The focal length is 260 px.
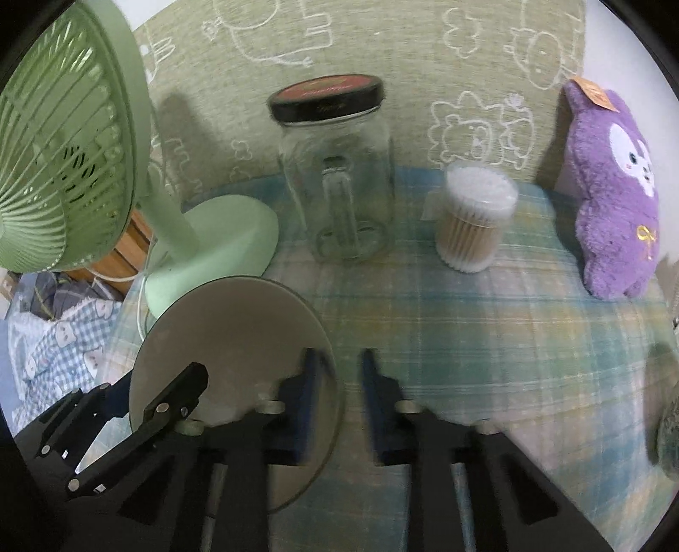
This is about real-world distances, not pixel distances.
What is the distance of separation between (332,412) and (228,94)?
12.03 inches

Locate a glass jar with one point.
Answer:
(339,186)

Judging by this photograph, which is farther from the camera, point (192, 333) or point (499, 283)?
point (499, 283)

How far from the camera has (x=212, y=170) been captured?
29.6 cm

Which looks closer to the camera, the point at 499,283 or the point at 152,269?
the point at 499,283

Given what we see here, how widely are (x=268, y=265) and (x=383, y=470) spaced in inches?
7.59

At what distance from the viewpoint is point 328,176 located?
0.438 feet

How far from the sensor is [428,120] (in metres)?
0.214

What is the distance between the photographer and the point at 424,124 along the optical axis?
218mm

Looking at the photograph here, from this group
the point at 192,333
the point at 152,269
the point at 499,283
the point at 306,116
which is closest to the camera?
the point at 306,116

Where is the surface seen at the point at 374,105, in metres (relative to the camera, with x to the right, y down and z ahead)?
(0.020, -0.101, 0.115)

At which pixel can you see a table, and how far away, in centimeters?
(488,331), 16.8 centimeters

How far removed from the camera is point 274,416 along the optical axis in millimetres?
73

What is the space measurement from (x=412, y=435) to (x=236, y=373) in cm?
12.3

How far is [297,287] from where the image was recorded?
217 mm

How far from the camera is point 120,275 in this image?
1.757 ft

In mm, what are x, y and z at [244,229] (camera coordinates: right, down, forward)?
(-91, -61, 240)

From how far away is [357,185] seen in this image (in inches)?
5.50

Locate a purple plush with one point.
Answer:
(610, 199)

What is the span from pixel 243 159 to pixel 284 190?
71 mm
